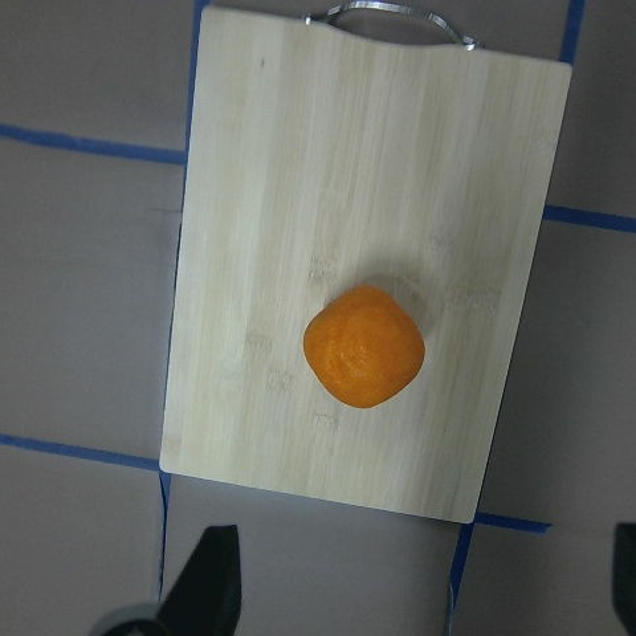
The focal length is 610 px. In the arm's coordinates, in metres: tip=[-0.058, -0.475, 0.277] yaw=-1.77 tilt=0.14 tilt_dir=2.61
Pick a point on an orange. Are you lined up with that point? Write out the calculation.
Orange: pixel (365, 350)
Going straight down, the gripper lands at: (410, 324)
Gap right in the image ≈ -0.027 m
Gap up in the image ≈ -0.012 m
Image right, in the arm's axes = (cos(yaw), sin(yaw)) = (cos(-1.77), sin(-1.77)) = (-0.198, -0.980)
Image up, in the arm's axes = (-sin(yaw), cos(yaw)) = (0.980, -0.198)
Move = gap right · image right + gap up · image up = -0.027 · (-0.198, -0.980) + (-0.012) · (0.980, -0.198) = (-0.006, 0.029) m
New position = tip + move = (-0.058, -0.475) + (-0.006, 0.029) = (-0.064, -0.446) m
Length of the move = √((-0.006)² + 0.029²) = 0.030 m
Lined up (within 0.02 m)? 0.030 ≥ 0.02, so no
